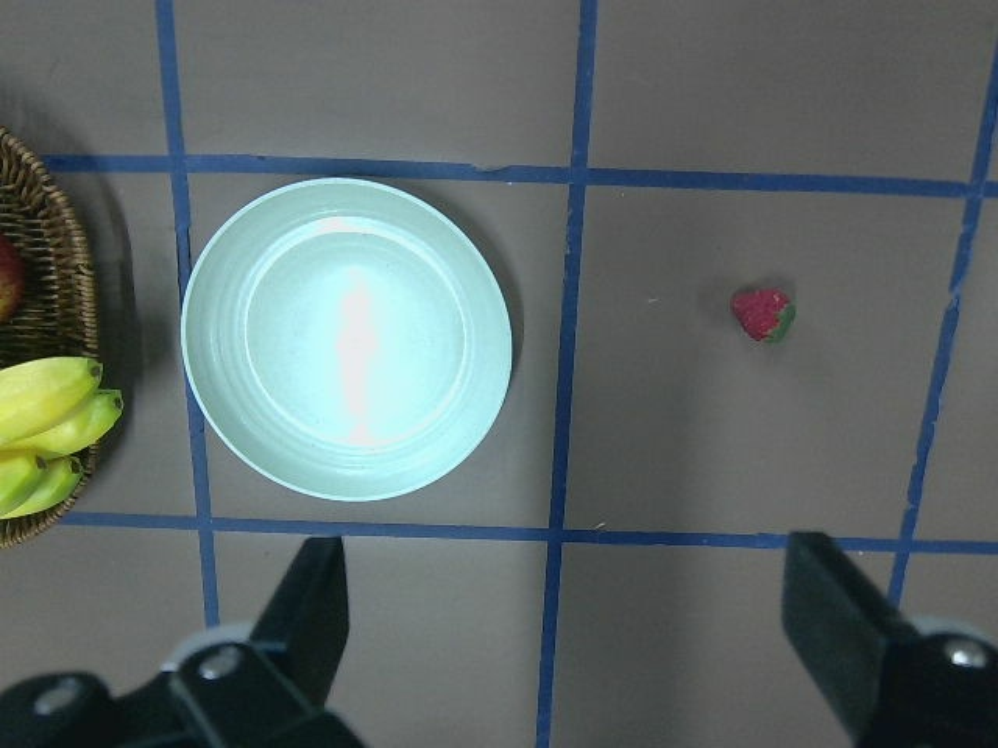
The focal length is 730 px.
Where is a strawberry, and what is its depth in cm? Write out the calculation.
Location: (764, 310)
Edges: (735, 315), (794, 315)
Apparent size = 794 - 735 = 59 px
Real size ≈ 3.4 cm
Depth = focal length × real size / apparent size = 730 × 3.4 / 59 = 42.1 cm
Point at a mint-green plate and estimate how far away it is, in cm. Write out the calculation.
Location: (345, 323)
Edges: (181, 340), (510, 340)
Apparent size = 510 - 181 = 329 px
Real size ≈ 19.7 cm
Depth = focal length × real size / apparent size = 730 × 19.7 / 329 = 43.7 cm
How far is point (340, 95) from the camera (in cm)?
42.4
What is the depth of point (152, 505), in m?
0.49
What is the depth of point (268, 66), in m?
0.42
